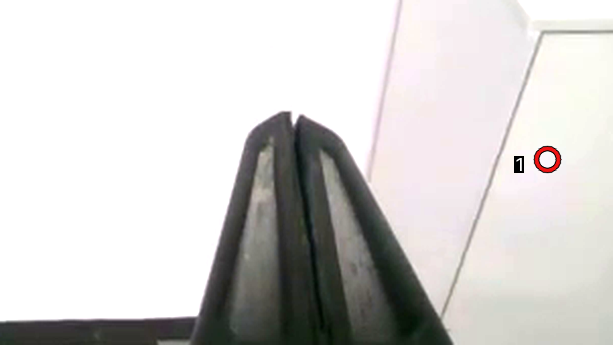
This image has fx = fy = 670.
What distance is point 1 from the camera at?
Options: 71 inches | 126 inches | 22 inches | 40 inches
22 inches
